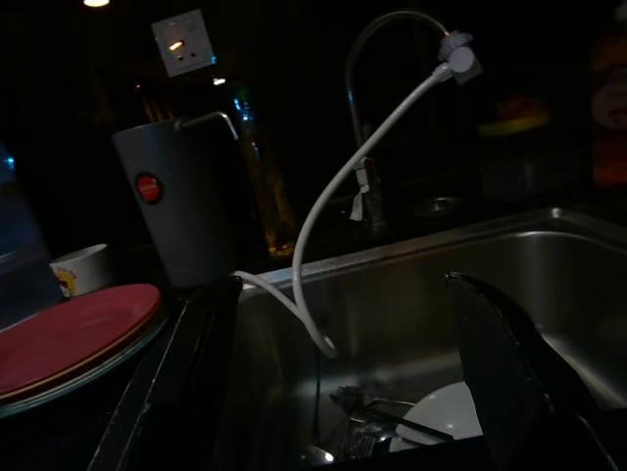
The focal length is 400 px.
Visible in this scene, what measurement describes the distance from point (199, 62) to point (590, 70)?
57.7 centimetres

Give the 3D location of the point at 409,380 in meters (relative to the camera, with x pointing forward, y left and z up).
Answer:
(0.616, -0.151, -0.240)

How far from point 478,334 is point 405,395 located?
0.570 m

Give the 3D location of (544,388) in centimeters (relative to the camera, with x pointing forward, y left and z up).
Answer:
(6.5, -3.9, -2.7)

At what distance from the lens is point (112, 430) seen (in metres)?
0.061

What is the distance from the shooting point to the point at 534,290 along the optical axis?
0.574m

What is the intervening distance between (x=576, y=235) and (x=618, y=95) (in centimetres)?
19.0

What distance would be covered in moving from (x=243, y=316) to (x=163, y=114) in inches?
14.54

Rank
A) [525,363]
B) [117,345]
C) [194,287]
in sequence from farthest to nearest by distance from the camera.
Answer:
[194,287], [117,345], [525,363]

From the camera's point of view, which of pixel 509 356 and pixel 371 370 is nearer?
pixel 509 356

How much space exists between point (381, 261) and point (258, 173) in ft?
0.760

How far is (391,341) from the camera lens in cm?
62.1

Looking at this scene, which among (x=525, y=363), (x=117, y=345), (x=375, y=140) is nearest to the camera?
(x=525, y=363)

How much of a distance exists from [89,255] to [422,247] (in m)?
0.522

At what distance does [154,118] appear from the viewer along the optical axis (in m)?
0.672

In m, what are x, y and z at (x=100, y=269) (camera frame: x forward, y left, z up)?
(0.637, 0.342, -0.069)

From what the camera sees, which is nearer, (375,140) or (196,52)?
(375,140)

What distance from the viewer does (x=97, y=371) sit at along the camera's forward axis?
1.225 ft

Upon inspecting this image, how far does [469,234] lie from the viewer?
596 mm

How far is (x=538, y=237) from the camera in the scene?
559mm

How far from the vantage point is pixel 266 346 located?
1.930 feet

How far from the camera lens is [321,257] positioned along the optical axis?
0.625 m
